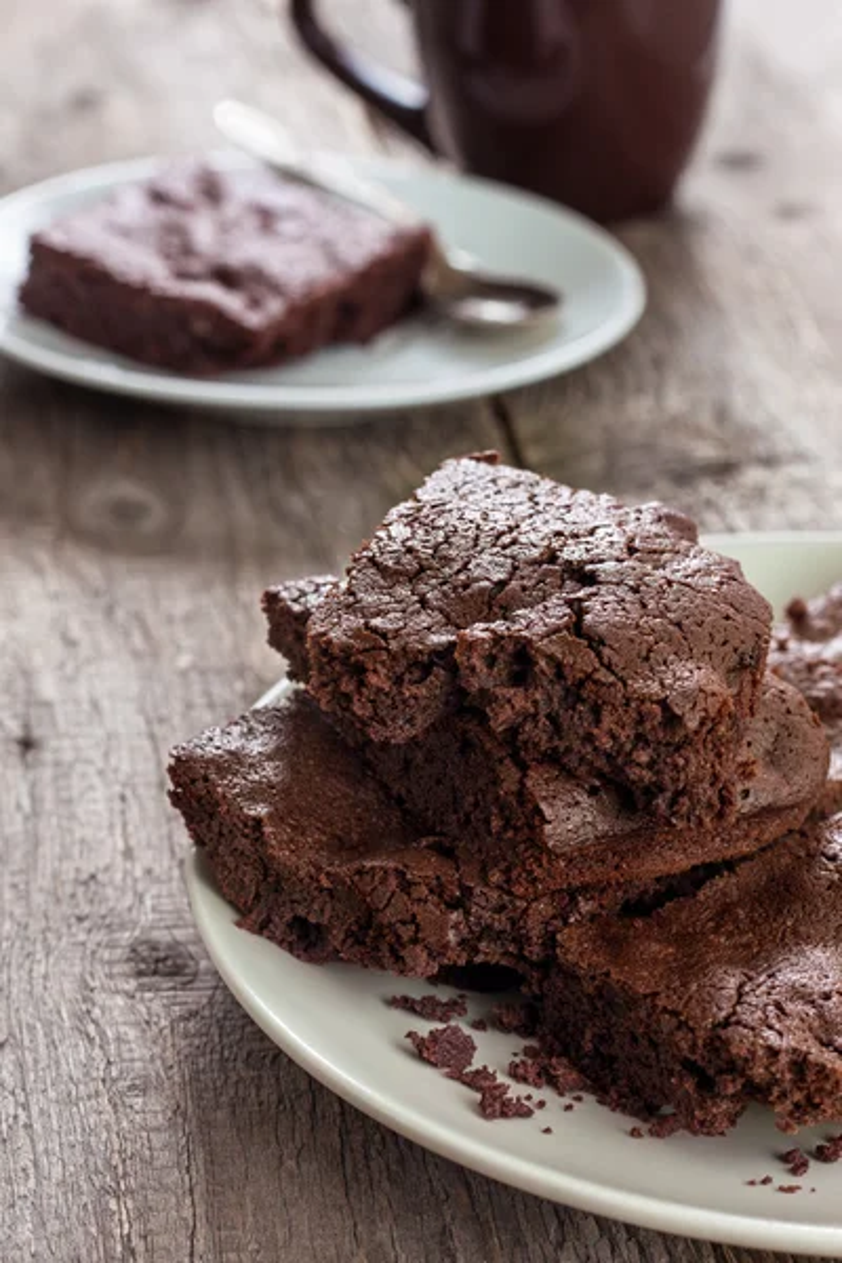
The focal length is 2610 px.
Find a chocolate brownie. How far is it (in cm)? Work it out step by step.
Pixel: (554, 800)
Edges: (272, 645), (794, 826)
Size in the image = sqrt((794 - 272)**2 + (826 - 645)**2) = 552 px
Actual size ~ 8.4 cm
Depth = focal length * actual size / size in the image = 2610 * 8.4 / 552 = 39.7 cm
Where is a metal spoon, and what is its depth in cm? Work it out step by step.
Pixel: (445, 262)
Edges: (217, 106), (537, 321)
Size in the image = sqrt((537 - 217)**2 + (321 - 106)**2) = 386 px
Actual size ~ 9.7 cm
Depth = focal length * actual size / size in the image = 2610 * 9.7 / 386 = 65.6 cm
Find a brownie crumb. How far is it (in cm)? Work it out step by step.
Pixel: (430, 1007)
Edges: (388, 1003), (466, 1011)
Size in the image = sqrt((466 - 388)**2 + (1011 - 1003)**2) = 78 px
Actual size ~ 1.2 cm
Depth = focal length * actual size / size in the image = 2610 * 1.2 / 78 = 40.2 cm
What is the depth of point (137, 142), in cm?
77.7
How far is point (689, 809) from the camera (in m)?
0.39
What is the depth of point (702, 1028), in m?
0.38
